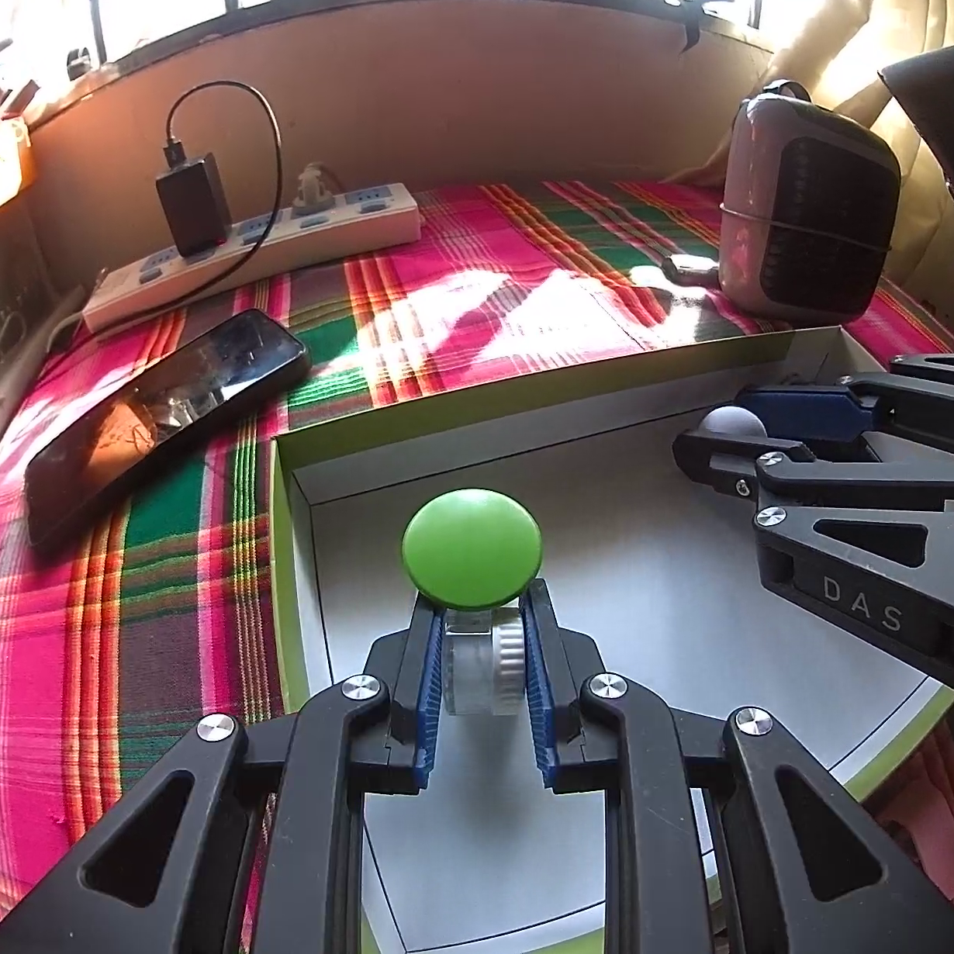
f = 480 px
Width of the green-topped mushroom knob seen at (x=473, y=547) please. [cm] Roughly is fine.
Best guess: 3 cm.

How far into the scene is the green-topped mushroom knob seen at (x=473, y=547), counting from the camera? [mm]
That's 109 mm.

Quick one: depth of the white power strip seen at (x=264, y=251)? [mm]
Approximately 264 mm.

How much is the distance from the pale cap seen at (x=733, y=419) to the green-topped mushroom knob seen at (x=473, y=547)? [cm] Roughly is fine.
10 cm or so.

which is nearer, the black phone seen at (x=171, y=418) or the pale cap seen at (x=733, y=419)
The pale cap, I think.

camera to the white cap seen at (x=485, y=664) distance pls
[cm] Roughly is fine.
9 cm or so.

